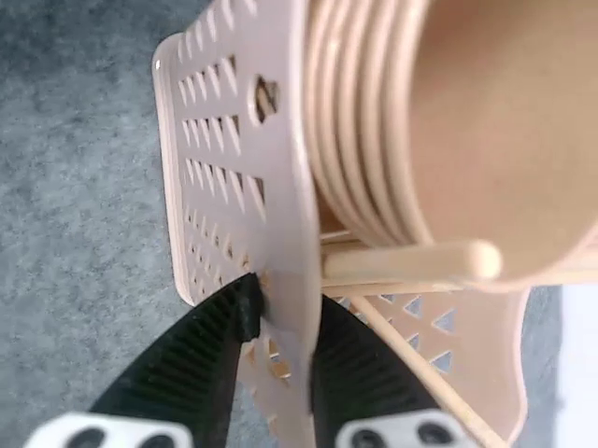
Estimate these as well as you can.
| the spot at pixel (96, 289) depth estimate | 21.6 centimeters. |
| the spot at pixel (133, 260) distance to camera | 22.3 centimeters. |
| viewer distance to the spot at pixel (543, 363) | 45.2 centimeters. |
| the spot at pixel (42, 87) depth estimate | 19.2 centimeters. |
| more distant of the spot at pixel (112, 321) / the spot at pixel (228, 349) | The spot at pixel (112, 321). |
